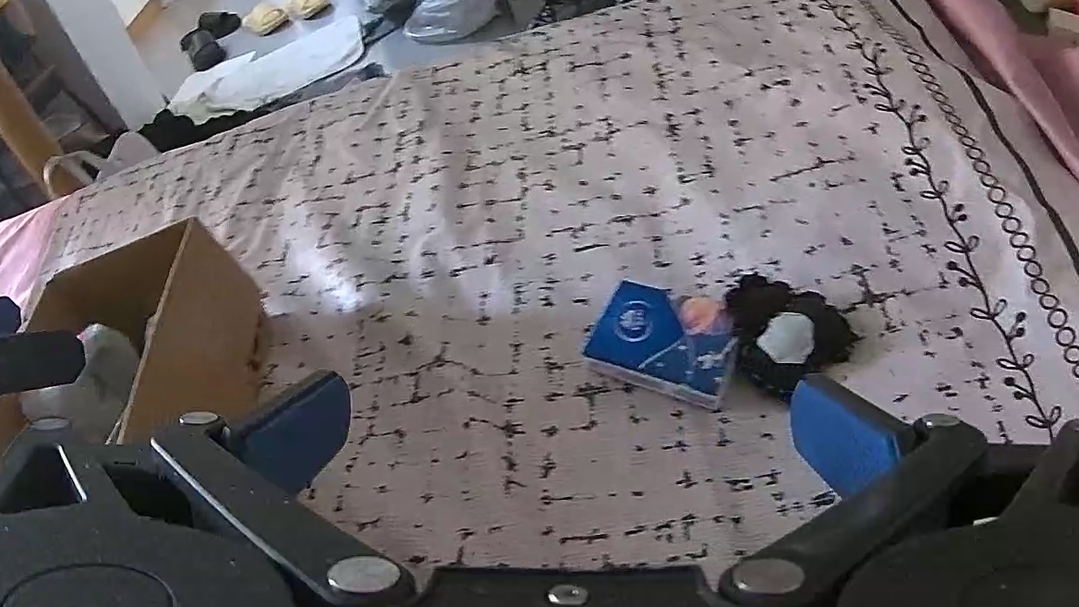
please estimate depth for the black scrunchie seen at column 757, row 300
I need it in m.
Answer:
0.335 m.
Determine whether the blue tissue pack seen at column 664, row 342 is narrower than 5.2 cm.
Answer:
No.
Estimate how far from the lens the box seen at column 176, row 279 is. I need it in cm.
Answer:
34.5 cm.
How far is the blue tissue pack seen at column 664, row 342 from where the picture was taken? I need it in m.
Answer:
0.331 m.
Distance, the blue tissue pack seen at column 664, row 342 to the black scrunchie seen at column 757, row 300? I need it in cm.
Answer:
5.1 cm.
